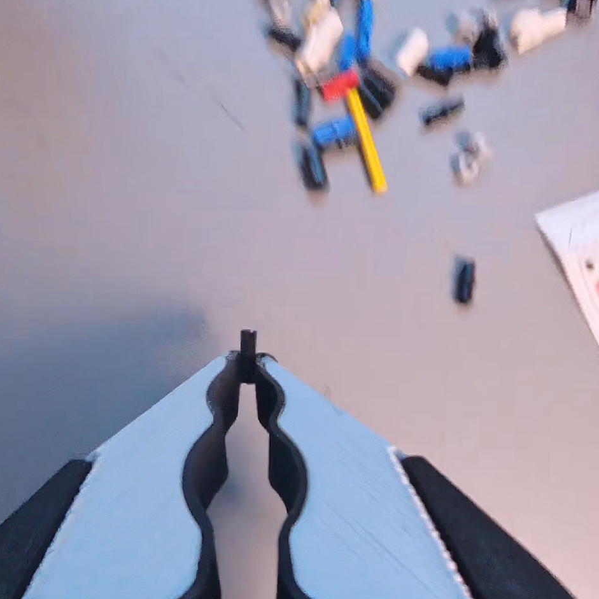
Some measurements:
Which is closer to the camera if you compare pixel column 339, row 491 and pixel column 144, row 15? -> pixel column 339, row 491
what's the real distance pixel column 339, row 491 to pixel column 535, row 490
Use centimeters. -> 12.4
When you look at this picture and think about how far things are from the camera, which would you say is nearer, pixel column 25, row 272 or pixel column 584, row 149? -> pixel column 25, row 272
